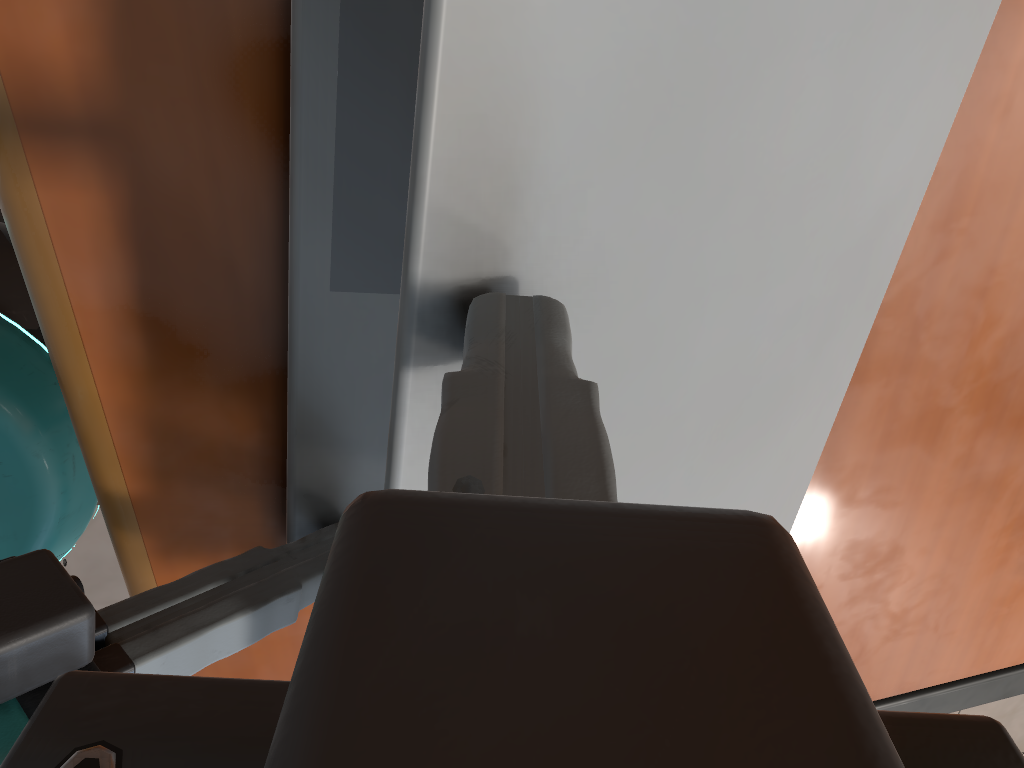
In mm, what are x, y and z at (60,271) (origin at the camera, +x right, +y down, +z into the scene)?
(-152, -38, 247)

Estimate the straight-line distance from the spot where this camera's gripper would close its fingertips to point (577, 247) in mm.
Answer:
28

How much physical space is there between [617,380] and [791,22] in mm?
105

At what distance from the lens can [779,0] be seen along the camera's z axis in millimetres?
187

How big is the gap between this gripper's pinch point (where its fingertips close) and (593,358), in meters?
0.041

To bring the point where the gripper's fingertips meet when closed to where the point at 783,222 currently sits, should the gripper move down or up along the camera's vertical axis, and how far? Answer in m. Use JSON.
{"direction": "up", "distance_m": 0.039}

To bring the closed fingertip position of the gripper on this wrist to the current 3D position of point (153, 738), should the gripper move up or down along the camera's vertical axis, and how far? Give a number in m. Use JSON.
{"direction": "down", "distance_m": 0.040}

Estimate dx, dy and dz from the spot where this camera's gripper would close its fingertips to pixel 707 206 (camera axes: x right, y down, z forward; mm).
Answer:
(54, -37, 38)

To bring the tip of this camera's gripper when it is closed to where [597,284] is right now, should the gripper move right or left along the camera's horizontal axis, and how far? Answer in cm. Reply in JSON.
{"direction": "right", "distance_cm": 2.1}

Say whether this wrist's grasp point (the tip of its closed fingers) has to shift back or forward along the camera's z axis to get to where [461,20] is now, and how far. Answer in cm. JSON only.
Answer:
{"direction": "back", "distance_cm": 3.5}

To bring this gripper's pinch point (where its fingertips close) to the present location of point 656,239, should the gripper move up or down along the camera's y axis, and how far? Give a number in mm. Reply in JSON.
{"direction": "up", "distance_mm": 26}

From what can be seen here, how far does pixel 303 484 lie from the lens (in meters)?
0.297

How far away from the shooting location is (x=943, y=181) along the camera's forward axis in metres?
0.322

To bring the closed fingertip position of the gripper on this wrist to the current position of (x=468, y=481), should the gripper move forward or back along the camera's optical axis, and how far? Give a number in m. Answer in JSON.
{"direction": "back", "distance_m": 0.114}

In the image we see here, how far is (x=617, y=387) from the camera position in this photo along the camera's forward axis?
0.711 feet

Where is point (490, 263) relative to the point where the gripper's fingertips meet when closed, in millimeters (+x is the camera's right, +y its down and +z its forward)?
(-6, -14, -5)

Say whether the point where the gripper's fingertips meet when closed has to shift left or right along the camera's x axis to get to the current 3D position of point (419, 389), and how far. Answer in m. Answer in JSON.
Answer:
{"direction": "left", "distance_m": 0.022}

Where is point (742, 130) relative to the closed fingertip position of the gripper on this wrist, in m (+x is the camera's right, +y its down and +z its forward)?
(0.062, -0.056, 0.033)

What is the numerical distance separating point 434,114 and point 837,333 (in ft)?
0.729
